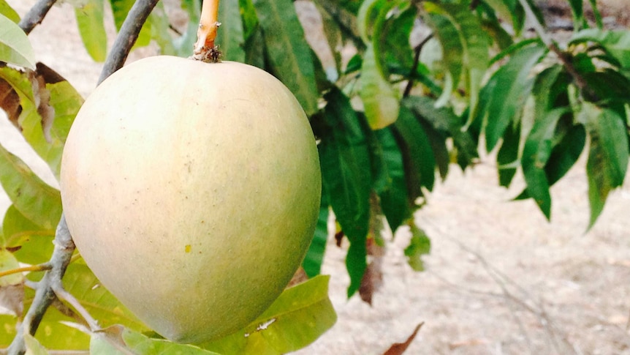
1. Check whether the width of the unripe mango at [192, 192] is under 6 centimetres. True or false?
false
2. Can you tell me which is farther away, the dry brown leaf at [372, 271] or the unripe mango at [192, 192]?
the dry brown leaf
